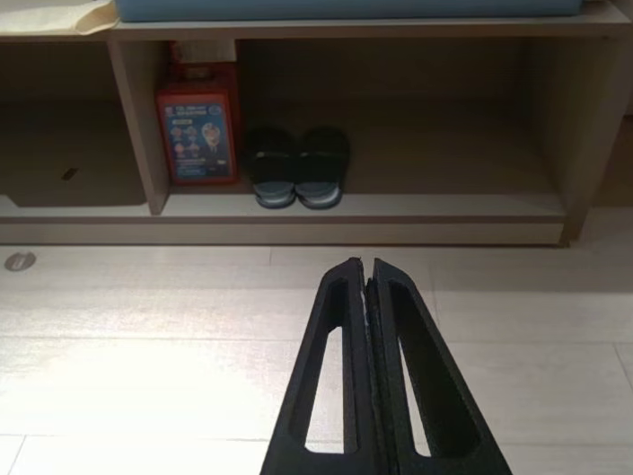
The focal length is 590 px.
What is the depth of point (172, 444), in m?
0.856
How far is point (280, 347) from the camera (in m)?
0.988
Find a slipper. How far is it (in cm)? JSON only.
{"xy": [326, 141], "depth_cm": 126.0}
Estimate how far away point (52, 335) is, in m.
1.016
